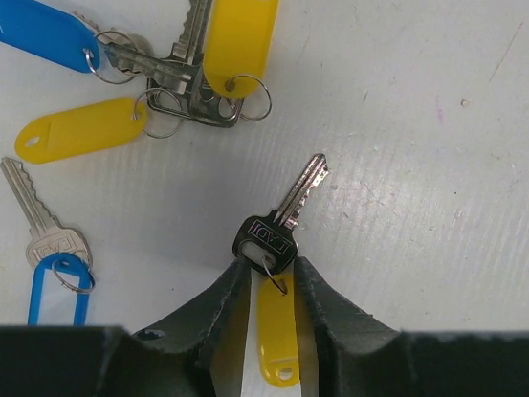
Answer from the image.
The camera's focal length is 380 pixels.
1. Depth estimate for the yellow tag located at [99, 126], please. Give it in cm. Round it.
about 13 cm
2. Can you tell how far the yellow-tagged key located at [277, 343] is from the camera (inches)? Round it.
about 6 in
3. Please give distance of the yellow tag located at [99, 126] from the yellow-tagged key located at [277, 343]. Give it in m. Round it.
about 0.11 m
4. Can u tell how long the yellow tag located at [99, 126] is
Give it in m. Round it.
about 0.05 m
